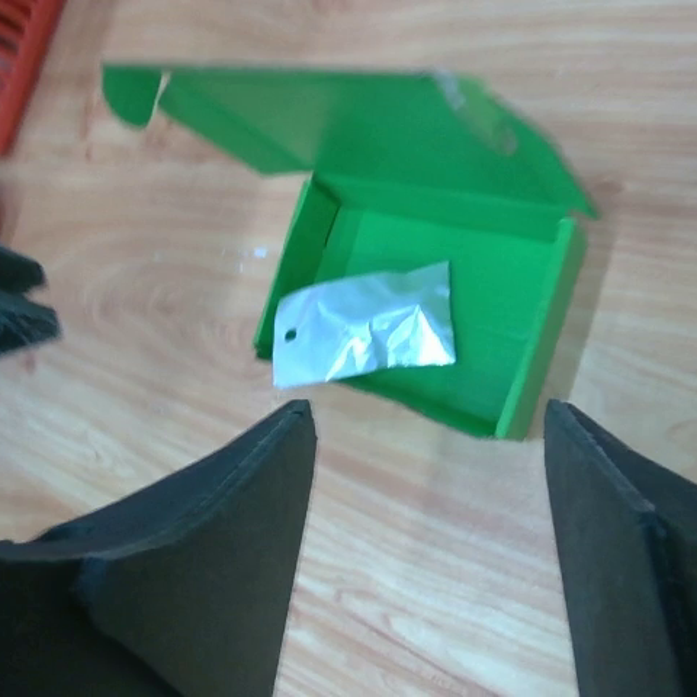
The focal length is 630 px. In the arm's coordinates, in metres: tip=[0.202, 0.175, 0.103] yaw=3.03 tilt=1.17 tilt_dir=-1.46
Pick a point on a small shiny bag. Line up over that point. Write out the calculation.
Small shiny bag: pixel (363, 327)
Where the gripper would land: (508, 441)
Error right in the picture ~ -0.063 m
Error up in the picture ~ 0.049 m
Picture right, in the arm's axes = (cos(yaw), sin(yaw)) = (cos(3.03), sin(3.03)) = (-0.994, 0.111)
Picture up, in the arm's axes = (-sin(yaw), cos(yaw)) = (-0.111, -0.994)
Move = error right * picture right + error up * picture up = -0.063 * (-0.994, 0.111) + 0.049 * (-0.111, -0.994) = (0.057, -0.056) m
Target = tip + move = (0.202, 0.175) + (0.057, -0.056) = (0.259, 0.119) m
Length of the move = sqrt(0.057**2 + (-0.056)**2) = 0.080 m
Lined up before the move (within 0.02 m)? 0.080 >= 0.02, so no
